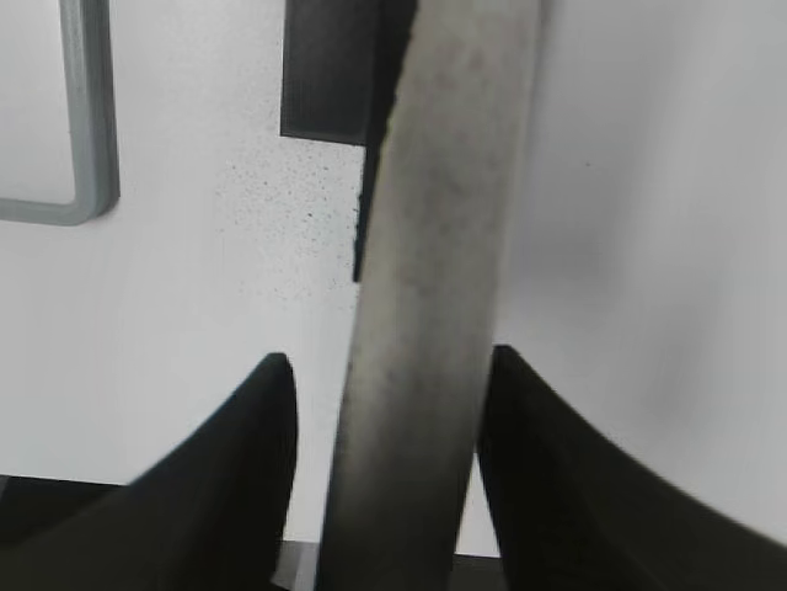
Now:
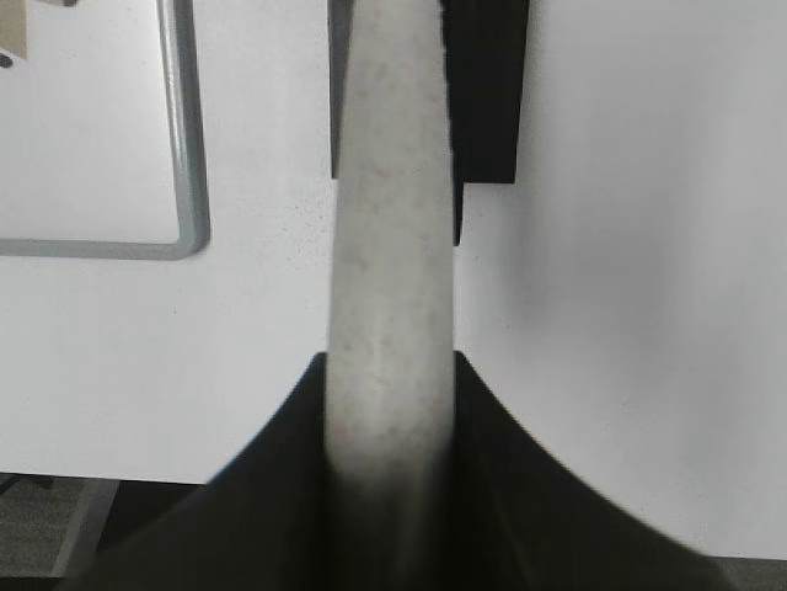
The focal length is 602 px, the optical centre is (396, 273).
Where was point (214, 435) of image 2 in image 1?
[121, 432]
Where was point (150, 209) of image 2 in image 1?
[37, 156]
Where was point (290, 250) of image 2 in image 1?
[225, 221]
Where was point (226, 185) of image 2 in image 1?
[142, 131]
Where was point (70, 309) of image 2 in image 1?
out of view
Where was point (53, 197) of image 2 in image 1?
out of view
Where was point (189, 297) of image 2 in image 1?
[91, 270]
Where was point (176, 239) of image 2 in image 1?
[71, 198]
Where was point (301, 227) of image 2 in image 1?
[240, 193]
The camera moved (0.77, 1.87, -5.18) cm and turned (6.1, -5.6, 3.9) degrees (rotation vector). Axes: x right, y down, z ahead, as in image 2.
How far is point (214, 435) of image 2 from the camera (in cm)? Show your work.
Same point in image 1: (121, 432)
Lens distortion: small
Corrected for the turn = (121, 432) rotated by (-6.1, 5.6, -3.9) degrees = (194, 512)
Parallax in y = 512 − 435 = 77 px
Pixels from centre = 512 − 273 = 239 px
Depth = (focal length × move down − pixels from centre × move ahead) / parallax = (602 × 1.87 − 239 × (-5.18)) / 77 = (1125.74 − (-1238.02)) / 77 = 2363.76 / 77 = 30.7 cm
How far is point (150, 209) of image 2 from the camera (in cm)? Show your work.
Same point in image 1: (37, 156)
Lens distortion: small
Corrected for the turn = (37, 156) rotated by (-6.1, 5.6, -3.9) degrees = (112, 247)
Parallax in x = 112 − 150 = -38 px
Pixels from centre = 112 − 396 = -284 px
Depth = (focal length × move right − pixels from centre × move ahead) / parallax = (602 × 0.77 − (-284) × (-5.18)) / (-38) = (463.54 − 1471.12) / (-38) = -1007.58 / (-38) = 26.5 cm
